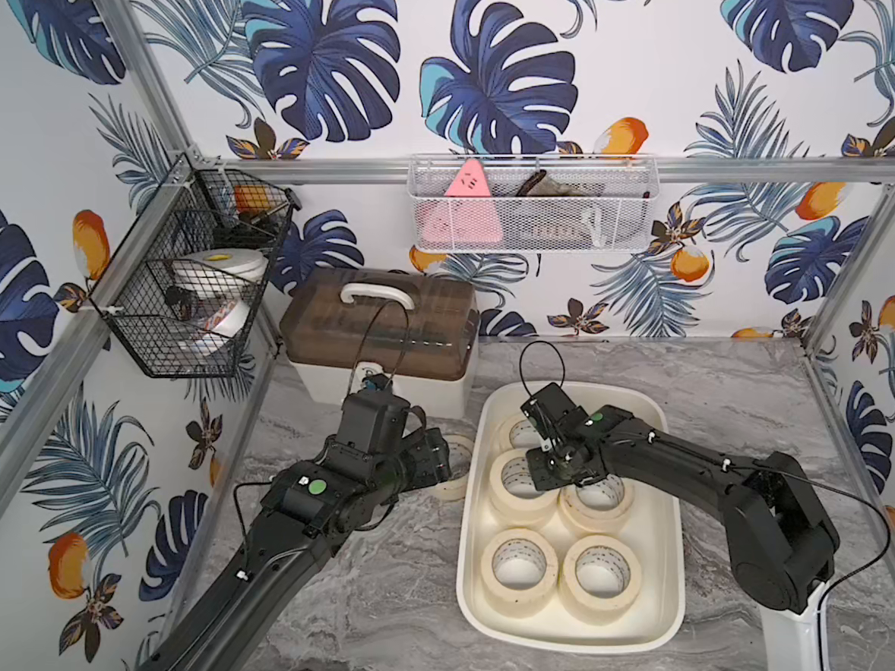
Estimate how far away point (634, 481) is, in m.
0.657
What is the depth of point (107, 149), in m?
0.786
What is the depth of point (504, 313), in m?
1.219
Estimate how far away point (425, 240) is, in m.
0.915
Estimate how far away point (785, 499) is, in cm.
57.0
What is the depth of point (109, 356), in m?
0.775
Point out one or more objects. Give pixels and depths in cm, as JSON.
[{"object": "white item in basket", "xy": [226, 281], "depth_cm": 81.9}, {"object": "black wire basket", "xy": [185, 300], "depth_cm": 95.8}, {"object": "pink triangular item", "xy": [467, 216], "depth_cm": 88.6}]
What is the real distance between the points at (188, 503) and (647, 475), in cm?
79.0
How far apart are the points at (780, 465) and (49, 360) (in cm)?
81.7
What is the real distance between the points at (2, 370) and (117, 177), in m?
0.337
